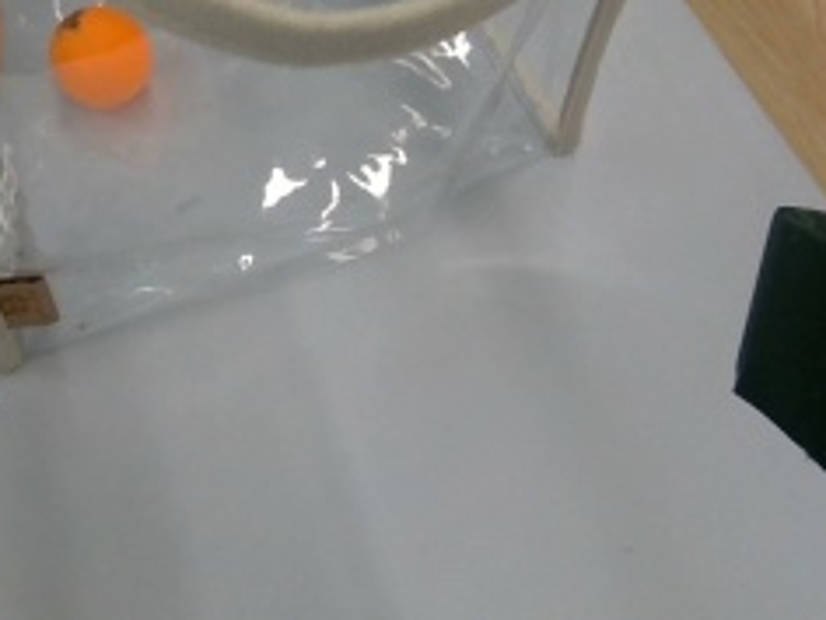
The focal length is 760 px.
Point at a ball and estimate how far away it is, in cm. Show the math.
Location: (99, 57)
Edge pixels: (50, 57), (152, 57)
Apparent size = 152 - 50 = 102 px
Real size: about 4.5 cm
Distance = focal length * real size / apparent size = 760 * 4.5 / 102 = 33.5 cm
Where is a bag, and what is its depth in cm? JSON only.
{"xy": [271, 162], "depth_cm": 32.1}
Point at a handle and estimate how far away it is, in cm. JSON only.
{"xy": [271, 19], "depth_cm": 10.5}
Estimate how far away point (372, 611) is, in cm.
25.4
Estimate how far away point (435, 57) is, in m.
0.342
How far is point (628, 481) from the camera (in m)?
0.271
